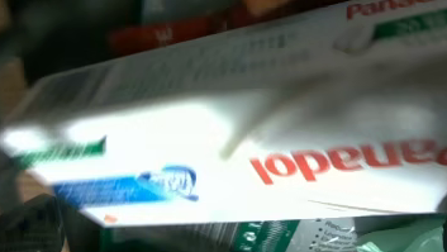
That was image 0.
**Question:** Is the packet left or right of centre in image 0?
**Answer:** Right.

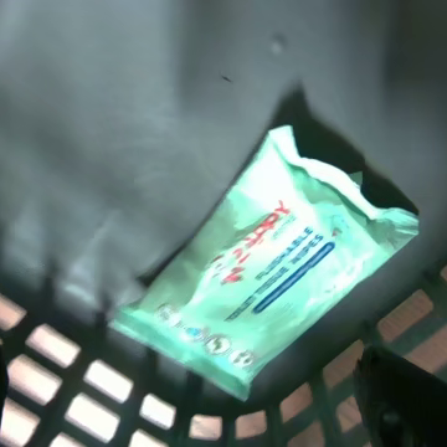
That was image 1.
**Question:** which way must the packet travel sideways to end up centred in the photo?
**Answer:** Left.

